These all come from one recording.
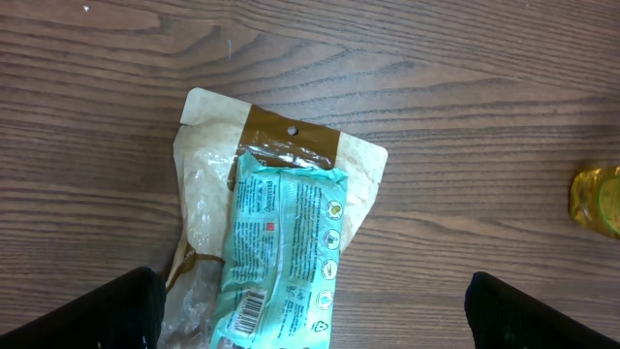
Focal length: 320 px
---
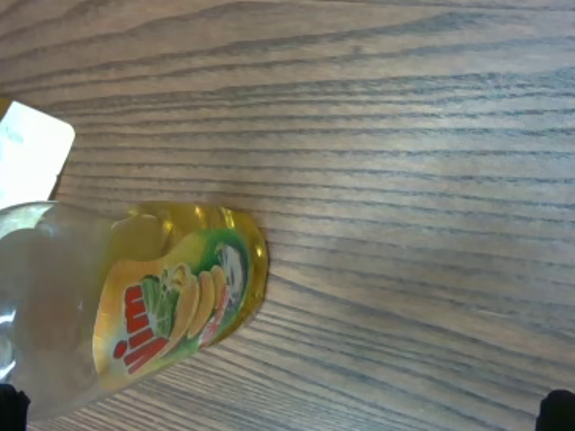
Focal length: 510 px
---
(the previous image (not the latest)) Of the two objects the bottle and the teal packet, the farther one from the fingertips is the bottle.
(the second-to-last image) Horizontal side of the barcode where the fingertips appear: right
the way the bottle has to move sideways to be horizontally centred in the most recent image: right.
